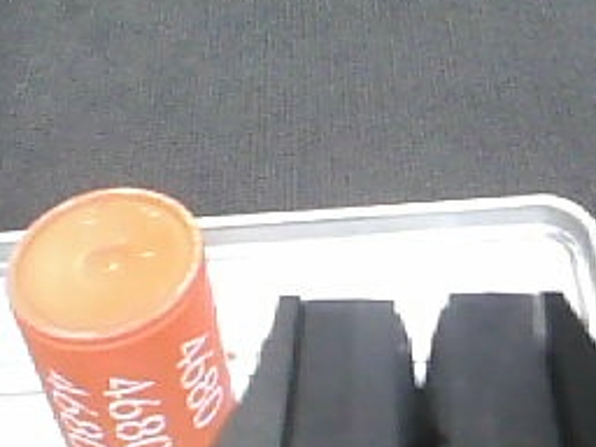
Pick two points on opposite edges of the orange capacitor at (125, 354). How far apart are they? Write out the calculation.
Actual size ≈ 4.2 cm
Endpoints: (38, 372), (219, 336)
Size in pixels = sqrt((219 - 38)^2 + (372 - 336)^2) = 185 px
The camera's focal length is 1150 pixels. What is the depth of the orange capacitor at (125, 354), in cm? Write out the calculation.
Depth = focal length * actual size / size in pixels = 1150 * 4.2 / 185 = 26.1 cm
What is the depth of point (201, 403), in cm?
28.5
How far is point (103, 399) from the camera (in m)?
0.266
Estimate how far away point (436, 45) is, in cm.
44.6
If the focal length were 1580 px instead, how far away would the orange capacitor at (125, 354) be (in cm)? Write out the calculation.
Depth = focal length * actual size / size in pixels = 1580 * 4.2 / 185 = 35.9 cm
